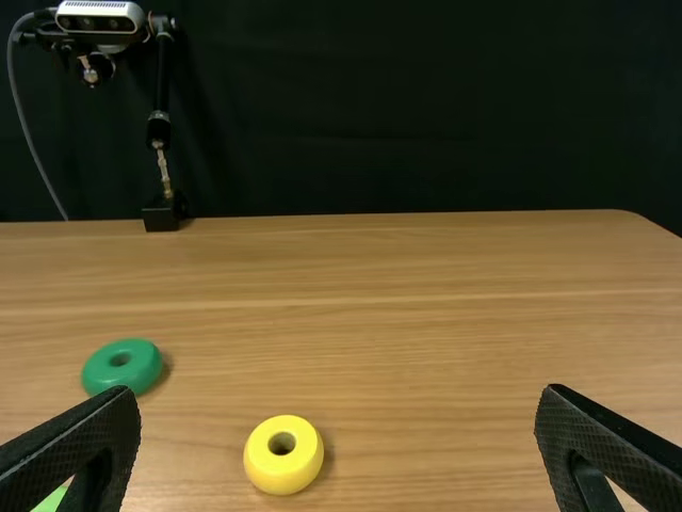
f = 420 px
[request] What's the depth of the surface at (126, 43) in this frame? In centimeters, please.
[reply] 45.4
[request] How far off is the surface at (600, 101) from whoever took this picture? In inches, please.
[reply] 26.0
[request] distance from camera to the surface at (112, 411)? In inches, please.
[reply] 3.4
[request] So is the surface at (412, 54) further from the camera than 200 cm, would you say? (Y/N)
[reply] N
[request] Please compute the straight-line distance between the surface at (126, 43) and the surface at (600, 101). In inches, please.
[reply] 27.3
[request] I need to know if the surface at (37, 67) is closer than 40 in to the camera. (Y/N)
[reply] Y
